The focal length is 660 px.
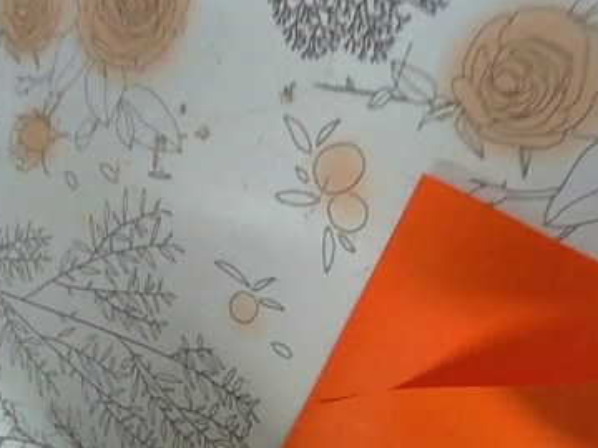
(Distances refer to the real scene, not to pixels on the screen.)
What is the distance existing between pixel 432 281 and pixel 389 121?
0.115 ft

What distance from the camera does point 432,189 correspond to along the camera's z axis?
13.8 centimetres

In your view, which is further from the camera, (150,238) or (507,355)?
(150,238)

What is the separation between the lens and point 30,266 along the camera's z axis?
20.2 centimetres

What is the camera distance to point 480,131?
0.133 meters

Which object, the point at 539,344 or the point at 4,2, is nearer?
the point at 539,344

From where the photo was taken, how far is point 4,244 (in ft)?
0.684

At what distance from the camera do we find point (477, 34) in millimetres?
133

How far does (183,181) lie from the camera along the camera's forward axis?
171 mm

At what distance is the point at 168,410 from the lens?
0.576 ft

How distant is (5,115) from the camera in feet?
0.675

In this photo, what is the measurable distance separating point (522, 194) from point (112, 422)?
0.428 feet

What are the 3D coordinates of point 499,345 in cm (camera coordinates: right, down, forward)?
(4.0, 2.4, 13.1)

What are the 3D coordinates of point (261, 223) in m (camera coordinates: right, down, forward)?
(-0.009, 0.000, 0.159)

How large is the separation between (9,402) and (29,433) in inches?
0.52

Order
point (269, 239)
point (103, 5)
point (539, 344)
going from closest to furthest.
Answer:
point (539, 344)
point (269, 239)
point (103, 5)

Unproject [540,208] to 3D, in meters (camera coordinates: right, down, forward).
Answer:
(0.046, -0.003, 0.128)

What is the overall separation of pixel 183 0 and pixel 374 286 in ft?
0.287

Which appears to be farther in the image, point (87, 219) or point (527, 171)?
point (87, 219)

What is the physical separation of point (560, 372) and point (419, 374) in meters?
0.028

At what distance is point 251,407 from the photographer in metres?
0.162

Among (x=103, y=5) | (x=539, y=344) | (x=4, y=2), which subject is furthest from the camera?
(x=4, y=2)

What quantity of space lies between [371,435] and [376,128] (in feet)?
0.222
